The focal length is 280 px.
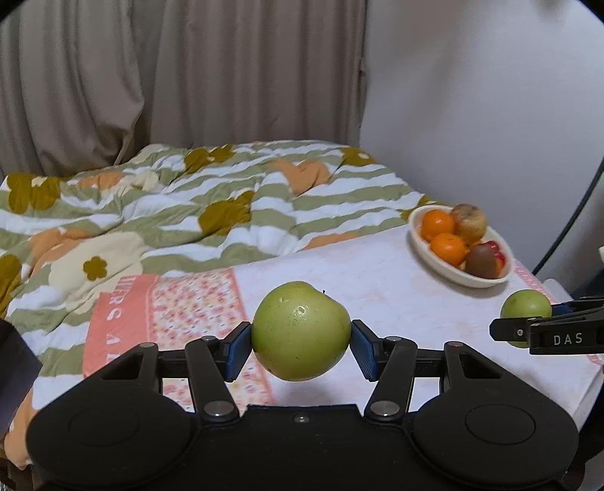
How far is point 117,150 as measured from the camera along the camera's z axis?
100.1cm

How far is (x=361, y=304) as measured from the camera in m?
0.33

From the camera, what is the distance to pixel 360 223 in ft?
2.38

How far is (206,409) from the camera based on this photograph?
0.199ft

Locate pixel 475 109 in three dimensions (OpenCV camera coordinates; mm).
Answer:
(609, -545, 746)

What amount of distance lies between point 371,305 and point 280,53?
4.243 ft

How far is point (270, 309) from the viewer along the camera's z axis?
13.3 cm

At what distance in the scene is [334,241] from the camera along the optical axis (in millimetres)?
661

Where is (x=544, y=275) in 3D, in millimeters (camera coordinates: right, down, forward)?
(797, 37, 670)

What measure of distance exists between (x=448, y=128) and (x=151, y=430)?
1.17 metres

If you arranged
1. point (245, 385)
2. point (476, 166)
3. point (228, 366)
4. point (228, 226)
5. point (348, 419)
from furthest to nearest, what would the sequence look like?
point (476, 166)
point (228, 226)
point (245, 385)
point (228, 366)
point (348, 419)

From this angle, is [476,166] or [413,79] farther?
[413,79]

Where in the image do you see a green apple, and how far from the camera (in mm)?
(301,331), 124 mm

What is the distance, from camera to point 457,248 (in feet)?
1.17

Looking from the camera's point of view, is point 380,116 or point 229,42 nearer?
point 229,42

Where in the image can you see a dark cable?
[570, 223]

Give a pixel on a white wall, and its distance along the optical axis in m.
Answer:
[491, 94], 0.659 m

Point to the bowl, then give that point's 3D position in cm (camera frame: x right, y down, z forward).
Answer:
(446, 268), at (19.4, 0.7, 34.7)

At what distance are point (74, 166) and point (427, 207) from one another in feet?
4.46

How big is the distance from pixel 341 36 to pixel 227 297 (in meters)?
1.44

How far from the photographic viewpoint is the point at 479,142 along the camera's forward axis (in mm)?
783
